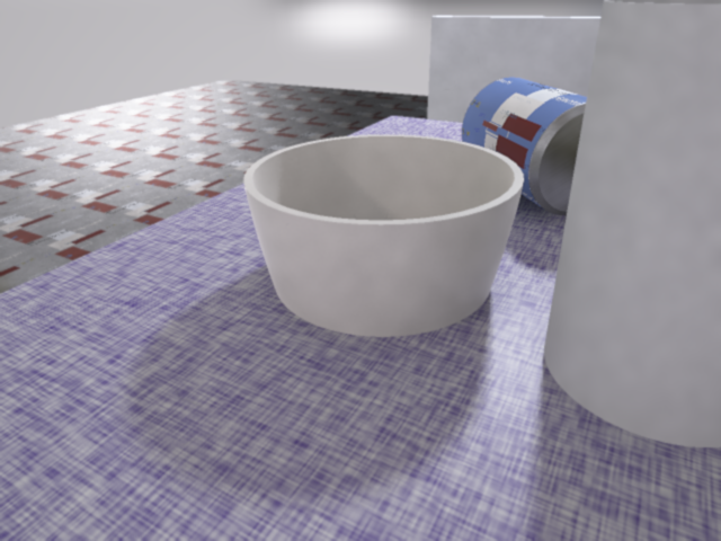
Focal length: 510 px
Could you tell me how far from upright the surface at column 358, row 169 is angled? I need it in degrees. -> 8
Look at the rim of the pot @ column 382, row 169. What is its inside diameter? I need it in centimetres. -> 12.6
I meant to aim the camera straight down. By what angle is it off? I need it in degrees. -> 61
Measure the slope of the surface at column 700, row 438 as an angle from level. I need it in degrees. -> 89
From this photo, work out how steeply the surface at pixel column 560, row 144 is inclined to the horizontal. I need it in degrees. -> 90
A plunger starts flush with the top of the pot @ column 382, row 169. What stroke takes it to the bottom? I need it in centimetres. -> 5.5
